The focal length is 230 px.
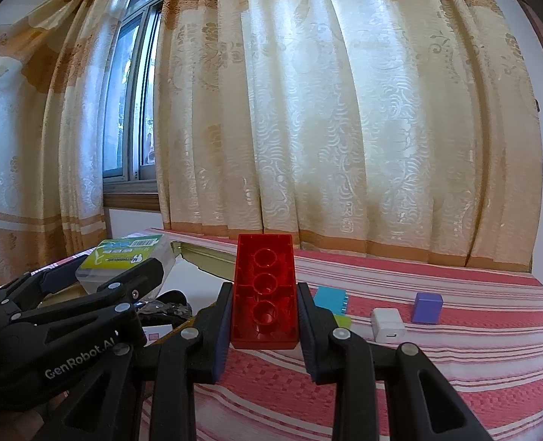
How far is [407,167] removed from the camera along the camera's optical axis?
406 millimetres

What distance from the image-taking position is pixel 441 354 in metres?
0.181

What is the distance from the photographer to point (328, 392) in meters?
0.163

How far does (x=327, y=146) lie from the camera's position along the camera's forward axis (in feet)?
1.504

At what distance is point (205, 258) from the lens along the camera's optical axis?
0.384 metres

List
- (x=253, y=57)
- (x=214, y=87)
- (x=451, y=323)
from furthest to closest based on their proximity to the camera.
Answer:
(x=214, y=87)
(x=253, y=57)
(x=451, y=323)

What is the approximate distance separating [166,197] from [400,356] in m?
0.703

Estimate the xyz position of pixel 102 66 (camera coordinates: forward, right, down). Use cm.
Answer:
(65.1, -74.0, -70.3)

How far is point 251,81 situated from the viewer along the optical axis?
1.527 feet

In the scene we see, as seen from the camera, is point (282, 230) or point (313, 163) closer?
point (313, 163)

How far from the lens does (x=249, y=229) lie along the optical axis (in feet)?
1.872

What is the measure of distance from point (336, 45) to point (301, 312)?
52.5 centimetres

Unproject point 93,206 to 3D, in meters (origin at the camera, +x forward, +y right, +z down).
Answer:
(0.774, -0.757, -0.068)

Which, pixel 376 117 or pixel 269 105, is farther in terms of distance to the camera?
pixel 269 105

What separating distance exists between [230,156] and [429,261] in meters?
0.527

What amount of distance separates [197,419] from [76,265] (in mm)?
163

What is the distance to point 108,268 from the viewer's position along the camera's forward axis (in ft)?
0.443

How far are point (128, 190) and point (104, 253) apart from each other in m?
0.832

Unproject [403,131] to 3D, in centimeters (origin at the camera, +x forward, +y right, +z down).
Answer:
(38.9, 26.8, -18.2)

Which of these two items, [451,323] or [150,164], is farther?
[150,164]

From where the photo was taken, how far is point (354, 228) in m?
0.481

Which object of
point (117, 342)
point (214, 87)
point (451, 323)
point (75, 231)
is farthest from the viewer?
point (75, 231)

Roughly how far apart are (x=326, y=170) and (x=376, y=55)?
29.3 cm
